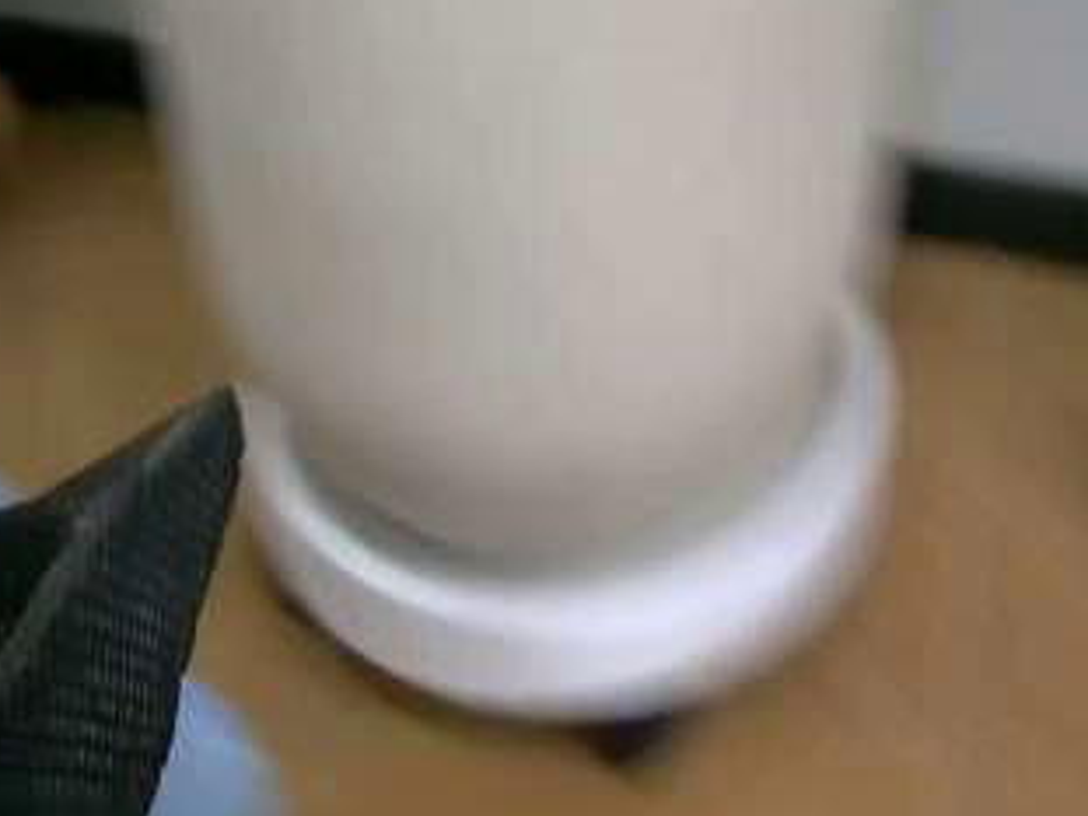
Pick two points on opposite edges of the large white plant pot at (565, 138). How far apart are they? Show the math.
Actual size ≈ 33.3 cm
Edges: (176, 138), (872, 138)
Size in pixels = 872 - 176 = 696 px
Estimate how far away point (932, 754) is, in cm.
64.6
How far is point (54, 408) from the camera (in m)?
0.884
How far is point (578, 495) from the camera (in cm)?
54.9
